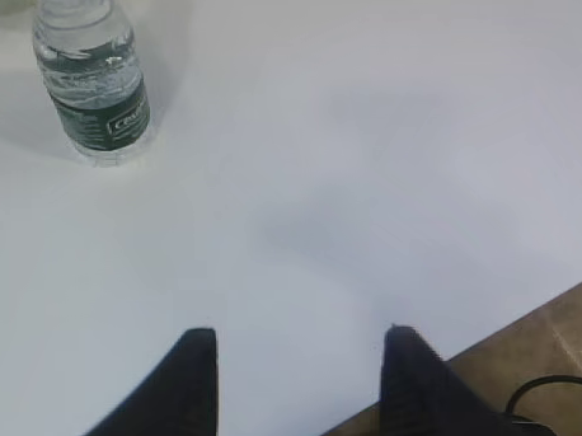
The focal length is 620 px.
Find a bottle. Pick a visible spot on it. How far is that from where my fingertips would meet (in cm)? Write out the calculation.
Where the fingertips would meet: pixel (301, 371), depth ≈ 12.0 cm
Bottle: pixel (83, 32), depth ≈ 34.0 cm
Forward = object depth - fingertip depth = 34.0 - 12.0 = 22.0 cm
Right of the fingertips ≈ -11.4 cm
Down from the fingertips ≈ -12.6 cm
Total distance = √(forward² + right² + down²) = √(22.0² + (-11.4)² + (-12.6)²) = 27.8 cm
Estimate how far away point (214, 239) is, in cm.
44.7
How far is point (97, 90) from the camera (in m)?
0.37
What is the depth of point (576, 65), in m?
0.54
